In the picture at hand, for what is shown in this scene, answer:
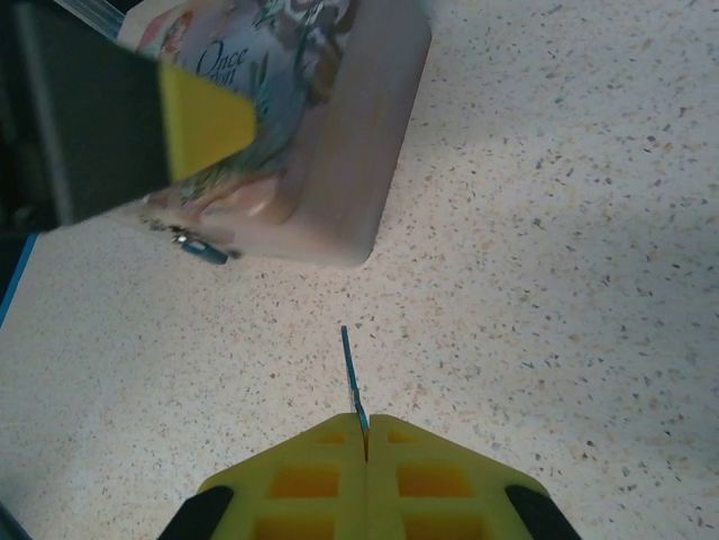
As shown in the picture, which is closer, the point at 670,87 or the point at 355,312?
the point at 670,87

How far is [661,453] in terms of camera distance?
0.520 ft

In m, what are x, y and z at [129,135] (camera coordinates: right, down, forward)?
(-0.069, -0.041, 0.130)

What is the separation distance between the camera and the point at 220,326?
1.072ft

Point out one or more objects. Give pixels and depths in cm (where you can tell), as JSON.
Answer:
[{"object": "key", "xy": [352, 378]}, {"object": "padlock", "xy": [205, 248], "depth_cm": 29.8}, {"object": "pink rectangular tin box", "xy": [336, 170], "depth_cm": 21.9}]

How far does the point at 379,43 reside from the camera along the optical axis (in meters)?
0.23

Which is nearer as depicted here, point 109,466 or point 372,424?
point 372,424

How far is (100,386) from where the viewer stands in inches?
15.85

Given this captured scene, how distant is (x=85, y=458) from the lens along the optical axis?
379 millimetres

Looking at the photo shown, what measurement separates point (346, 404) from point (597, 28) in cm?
23.8

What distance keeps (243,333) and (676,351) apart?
25.0 cm

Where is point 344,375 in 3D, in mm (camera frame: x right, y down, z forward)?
(-9, 57, 249)

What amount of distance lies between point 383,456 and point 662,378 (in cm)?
14.4

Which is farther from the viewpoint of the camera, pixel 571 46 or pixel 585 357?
pixel 571 46

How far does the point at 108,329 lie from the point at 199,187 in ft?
0.94

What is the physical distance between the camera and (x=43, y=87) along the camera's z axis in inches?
4.62

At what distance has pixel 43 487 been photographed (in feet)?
1.33

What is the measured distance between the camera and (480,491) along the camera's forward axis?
62mm
